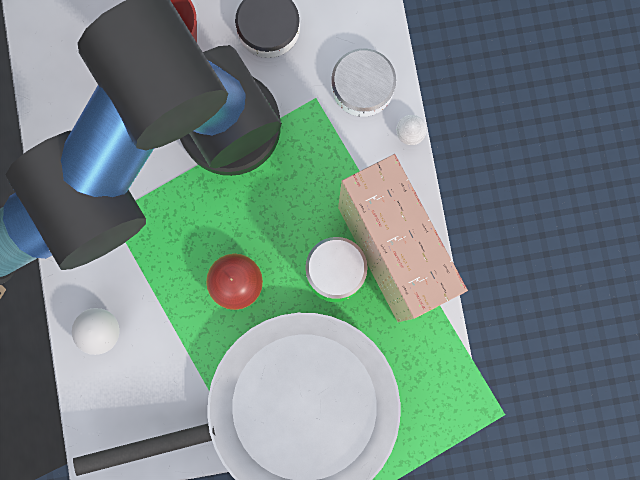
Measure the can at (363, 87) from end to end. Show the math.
Physical size ≈ 8.9 cm
Edge pixels: (363, 48), (363, 116)
Size in pixels = 116 - 48 = 68 px
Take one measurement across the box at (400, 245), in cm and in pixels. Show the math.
Physical size ≈ 16.9 cm
Edge pixels: (361, 170), (433, 308)
Size in pixels = √((433 - 361)² + (308 - 170)²) = 156 px
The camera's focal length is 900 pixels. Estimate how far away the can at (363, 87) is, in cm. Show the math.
Depth = focal length × physical size / size in pixels = 900 × 8.9 / 68 = 117.8 cm
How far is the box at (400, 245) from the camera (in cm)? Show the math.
Depth = focal length × physical size / size in pixels = 900 × 16.9 / 156 = 97.5 cm
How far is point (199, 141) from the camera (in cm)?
107.9
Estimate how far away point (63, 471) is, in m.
2.022
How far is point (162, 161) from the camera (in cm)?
120.3
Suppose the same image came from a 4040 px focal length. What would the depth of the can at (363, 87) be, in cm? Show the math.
Depth = focal length × physical size / size in pixels = 4040 × 8.9 / 68 = 528.8 cm
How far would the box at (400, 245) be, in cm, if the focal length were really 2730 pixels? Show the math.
Depth = focal length × physical size / size in pixels = 2730 × 16.9 / 156 = 295.7 cm
